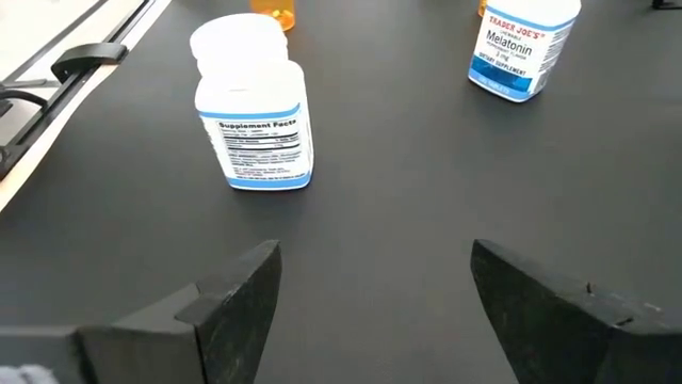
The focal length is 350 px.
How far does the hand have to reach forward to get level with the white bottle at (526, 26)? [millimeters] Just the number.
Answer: 134
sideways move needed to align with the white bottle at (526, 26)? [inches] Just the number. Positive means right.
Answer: 4.0
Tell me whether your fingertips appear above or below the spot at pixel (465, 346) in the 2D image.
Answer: above
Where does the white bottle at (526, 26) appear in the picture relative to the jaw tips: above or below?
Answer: above
